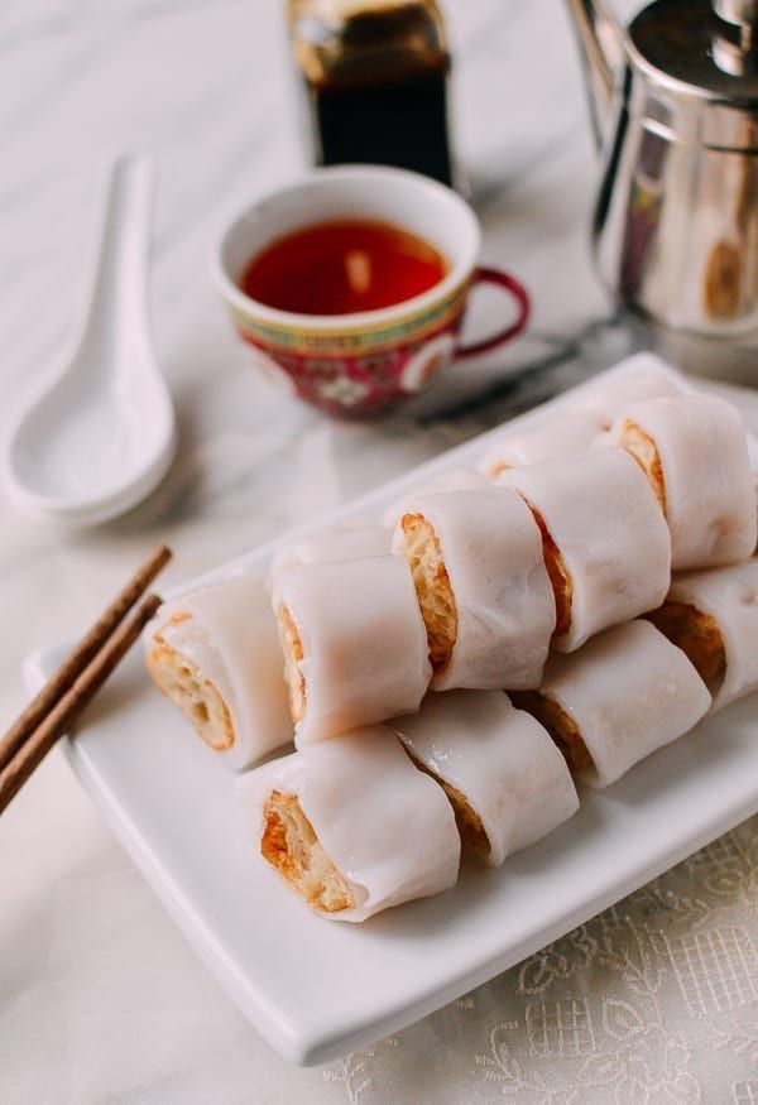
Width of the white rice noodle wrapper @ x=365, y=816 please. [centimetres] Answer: 4.3
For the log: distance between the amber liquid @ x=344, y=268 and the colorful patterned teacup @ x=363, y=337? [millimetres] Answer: 58
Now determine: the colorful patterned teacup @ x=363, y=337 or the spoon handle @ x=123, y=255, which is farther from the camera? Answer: spoon handle
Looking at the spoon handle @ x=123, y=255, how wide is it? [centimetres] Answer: 1.6
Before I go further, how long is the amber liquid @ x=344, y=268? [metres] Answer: 0.067
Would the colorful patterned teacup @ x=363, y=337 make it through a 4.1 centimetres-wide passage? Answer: No
